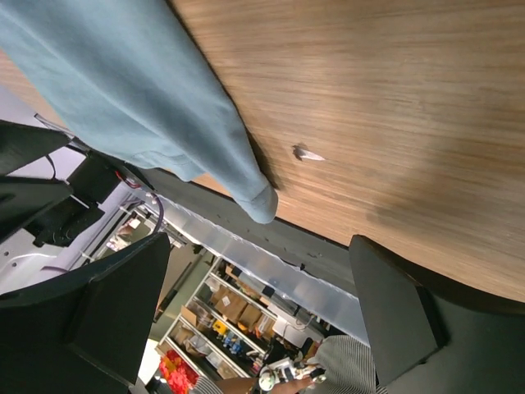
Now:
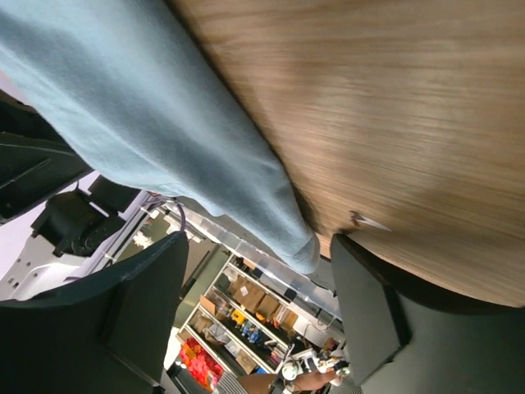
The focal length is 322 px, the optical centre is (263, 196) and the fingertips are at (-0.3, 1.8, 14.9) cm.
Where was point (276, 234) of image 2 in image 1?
[234, 178]
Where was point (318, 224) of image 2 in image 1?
[274, 175]
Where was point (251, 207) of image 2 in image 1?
[212, 152]
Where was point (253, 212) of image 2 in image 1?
[214, 157]
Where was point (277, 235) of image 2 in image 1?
[235, 178]
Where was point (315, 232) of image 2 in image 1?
[273, 186]
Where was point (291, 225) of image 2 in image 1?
[247, 168]
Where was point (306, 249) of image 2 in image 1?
[262, 195]
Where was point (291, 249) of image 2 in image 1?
[248, 193]
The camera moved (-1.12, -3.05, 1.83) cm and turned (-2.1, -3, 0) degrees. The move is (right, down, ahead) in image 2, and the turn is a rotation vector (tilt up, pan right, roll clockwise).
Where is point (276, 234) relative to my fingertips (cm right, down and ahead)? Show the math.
Same point in image 1: (234, 178)
Lens distortion: small
Without the rotation = (234, 178) rotated by (2.1, 3, 0) degrees = (251, 166)
Parallax in y = 166 - 234 = -68 px
Pixels from centre = 166 - 196 = -30 px
Depth = (focal length * move down - pixels from centre * move ahead) / parallax = (322 * (-3.05) - (-30) * 1.83) / (-68) = (-982.1 - (-54.9)) / (-68) = -927.2 / (-68) = 13.6 cm
Right of the camera = (x - centre x) * depth / focal length = (276 - 263) * 13.6 / 322 = 0.5 cm
Down from the camera = (y - centre y) * depth / focal length = (234 - 196) * 13.6 / 322 = 1.6 cm
From the fingertips = (right, down, depth) - fingertips = (0.5, 1.6, 13.6) - (-0.3, 1.8, 14.9) = (0.8, -0.2, -1.3) cm
Is that point where the fingertips would close? maybe
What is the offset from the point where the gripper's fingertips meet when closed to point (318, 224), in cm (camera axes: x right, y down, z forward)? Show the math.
Same point in image 1: (274, 175)
Lens distortion: small
Without the rotation = (274, 175) rotated by (2.1, 3, 0) degrees = (291, 163)
Parallax in y = 163 - 224 = -61 px
Pixels from centre = 163 - 196 = -33 px
Depth = (focal length * move down - pixels from centre * move ahead) / parallax = (322 * (-3.05) - (-33) * 1.83) / (-61) = (-982.1 - (-60.39)) / (-61) = -921.71 / (-61) = 15.1 cm
Right of the camera = (x - centre x) * depth / focal length = (318 - 263) * 15.1 / 322 = 2.6 cm
Down from the camera = (y - centre y) * depth / focal length = (224 - 196) * 15.1 / 322 = 1.3 cm
From the fingertips = (right, down, depth) - fingertips = (2.6, 1.3, 15.1) - (-0.3, 1.8, 14.9) = (2.9, -0.5, 0.2) cm
Is that point where the fingertips would close? maybe
